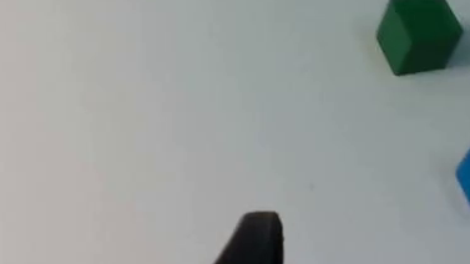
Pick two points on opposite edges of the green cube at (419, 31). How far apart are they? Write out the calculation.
Real span ≈ 7.3 cm
Edges: (378, 38), (461, 25)
Apparent span = √((461 - 378)² + (38 - 25)²) = 84 px
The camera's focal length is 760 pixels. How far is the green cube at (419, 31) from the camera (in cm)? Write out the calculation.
Depth = focal length · real span / apparent span = 760 · 7.3 / 84 = 66.0 cm
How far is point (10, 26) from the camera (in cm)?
61.3
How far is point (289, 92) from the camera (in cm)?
61.7
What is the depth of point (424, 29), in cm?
62.6
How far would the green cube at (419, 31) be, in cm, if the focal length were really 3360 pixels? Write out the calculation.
Depth = focal length · real span / apparent span = 3360 · 7.3 / 84 = 292.0 cm
